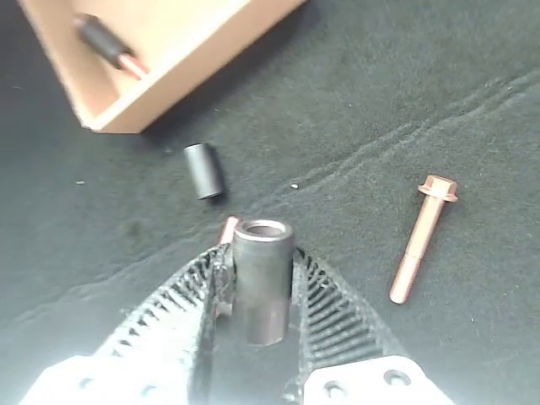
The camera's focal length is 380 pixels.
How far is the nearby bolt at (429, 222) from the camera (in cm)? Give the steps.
Physical size ~ 6.8 cm
Edges: (411, 287), (442, 177)
Size in the image = sqrt((442 - 411)**2 + (287 - 177)**2) = 114 px
Depth = focal length * physical size / size in the image = 380 * 6.8 / 114 = 22.7 cm
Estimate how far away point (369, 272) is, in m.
0.236
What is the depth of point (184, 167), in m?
0.274
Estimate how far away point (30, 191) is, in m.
0.333
